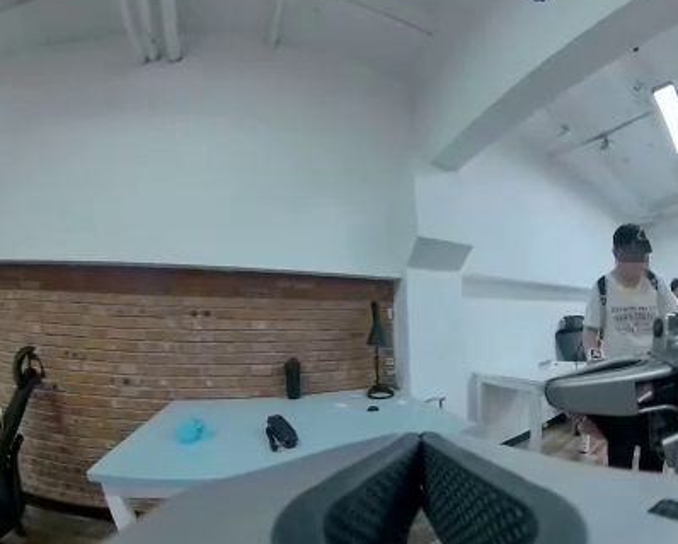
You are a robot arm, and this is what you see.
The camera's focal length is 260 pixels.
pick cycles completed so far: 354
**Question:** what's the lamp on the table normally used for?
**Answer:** lighting up the work area

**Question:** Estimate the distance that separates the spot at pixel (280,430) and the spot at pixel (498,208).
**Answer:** 2.19 m

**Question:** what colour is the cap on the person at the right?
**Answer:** black

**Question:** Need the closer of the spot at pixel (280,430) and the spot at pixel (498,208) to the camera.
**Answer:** The spot at pixel (280,430)

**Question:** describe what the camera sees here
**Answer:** A white-walled room with a brick lower wall, a table holding a lamp, a dark bottle-like item, a bright blue item and a small black object, a person in a cap and white t-shirt at the right, and dark textured gripper fingers at the bottom.

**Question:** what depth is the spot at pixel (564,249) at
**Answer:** 2.05 m

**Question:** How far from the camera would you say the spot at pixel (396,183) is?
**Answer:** 1.66 m

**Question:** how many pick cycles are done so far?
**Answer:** 354 pick cycles have been completed so far.

